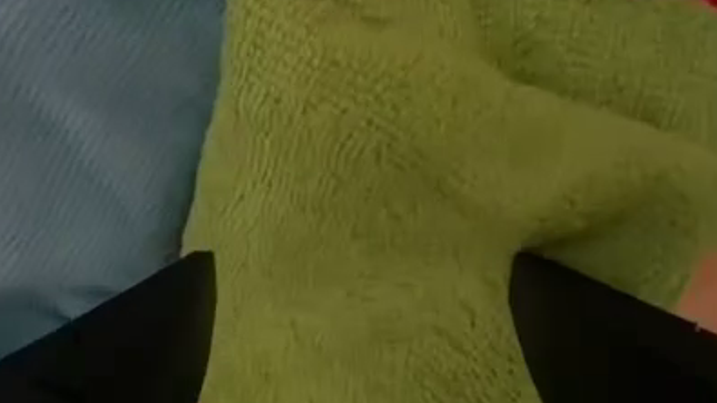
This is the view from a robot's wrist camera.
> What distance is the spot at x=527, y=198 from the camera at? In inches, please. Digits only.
4.3
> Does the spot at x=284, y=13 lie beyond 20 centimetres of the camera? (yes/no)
no
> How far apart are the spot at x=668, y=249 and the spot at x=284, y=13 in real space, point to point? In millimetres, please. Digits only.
82
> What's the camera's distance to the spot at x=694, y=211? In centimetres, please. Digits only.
10.9
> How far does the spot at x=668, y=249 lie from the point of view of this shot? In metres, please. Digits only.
0.111
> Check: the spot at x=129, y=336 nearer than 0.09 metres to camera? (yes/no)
yes
